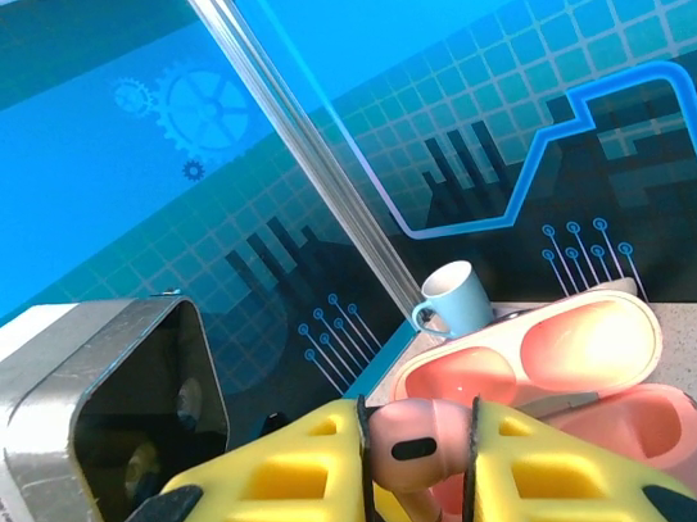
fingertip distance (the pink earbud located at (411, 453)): 0.5 inches
